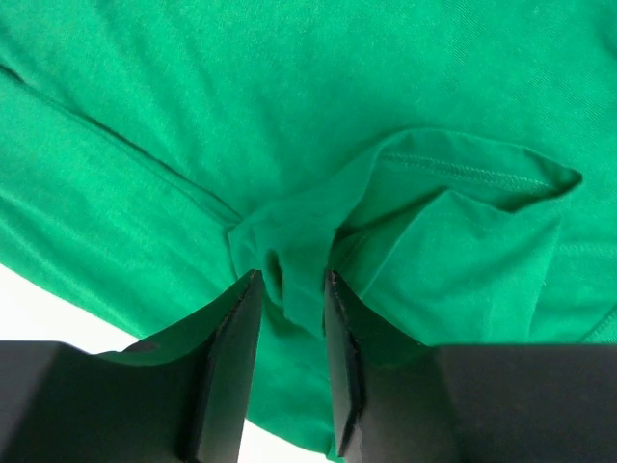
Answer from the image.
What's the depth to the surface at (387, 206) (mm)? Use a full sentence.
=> From the lens, the surface at (387, 206) is about 177 mm away.
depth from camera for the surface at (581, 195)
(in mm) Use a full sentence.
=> The depth of the surface at (581, 195) is 163 mm.
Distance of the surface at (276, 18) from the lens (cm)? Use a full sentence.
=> The range from the camera to the surface at (276, 18) is 15.2 cm.
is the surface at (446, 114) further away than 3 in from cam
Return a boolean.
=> true
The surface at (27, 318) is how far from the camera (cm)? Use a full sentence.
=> The estimated depth of the surface at (27, 318) from the camera is 25.1 cm.
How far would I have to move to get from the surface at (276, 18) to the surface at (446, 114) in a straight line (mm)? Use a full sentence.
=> Measured in 3D, the distance from the surface at (276, 18) to the surface at (446, 114) is 81 mm.
